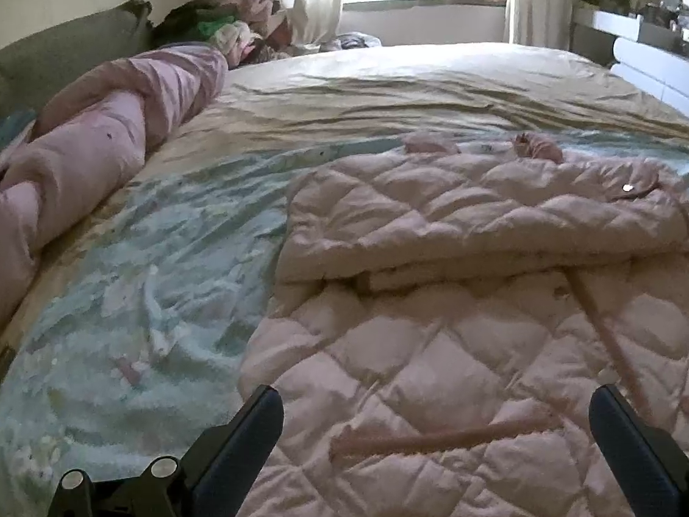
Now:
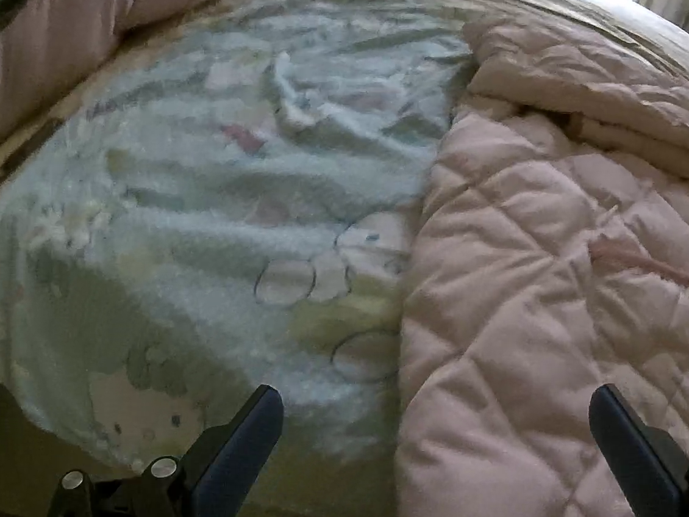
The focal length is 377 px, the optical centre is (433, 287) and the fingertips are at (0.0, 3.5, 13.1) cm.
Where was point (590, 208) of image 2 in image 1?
[343, 399]
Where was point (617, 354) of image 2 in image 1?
out of view
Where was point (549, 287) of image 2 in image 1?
[282, 497]
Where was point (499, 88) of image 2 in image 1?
[293, 273]
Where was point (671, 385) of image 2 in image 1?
out of view
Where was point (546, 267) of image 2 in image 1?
[283, 479]
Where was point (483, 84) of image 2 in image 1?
[283, 272]
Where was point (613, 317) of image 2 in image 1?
[347, 506]
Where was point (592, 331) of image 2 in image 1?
out of view
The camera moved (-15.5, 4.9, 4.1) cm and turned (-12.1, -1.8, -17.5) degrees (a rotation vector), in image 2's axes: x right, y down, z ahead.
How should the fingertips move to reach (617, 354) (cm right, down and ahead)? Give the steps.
In image 1: out of view, so can't triangulate
Estimated depth ≈ 15.4 cm
Right of the camera ≈ 8.3 cm
Down from the camera ≈ 3.0 cm
Offset = (right, down, depth) − fingertips = (8.3, 3.0, 15.4) − (0.0, 3.5, 13.1) = (8.3, -0.5, 2.3) cm
Between the fingers? no
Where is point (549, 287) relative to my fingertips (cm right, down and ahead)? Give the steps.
In image 1: (282, 497)
Lens distortion: too large to triangulate
Estimated depth ≈ 15.8 cm
Right of the camera = (x − centre x) × depth / focal length = (549 − 433) × 15.8 / 377 = 4.9 cm
Down from the camera = (y − centre y) × depth / focal length = (287 − 287) × 15.8 / 377 = 0.0 cm
Offset = (right, down, depth) − fingertips = (4.9, 0.0, 15.8) − (0.0, 3.5, 13.1) = (4.9, -3.5, 2.7) cm
Between the fingers? no
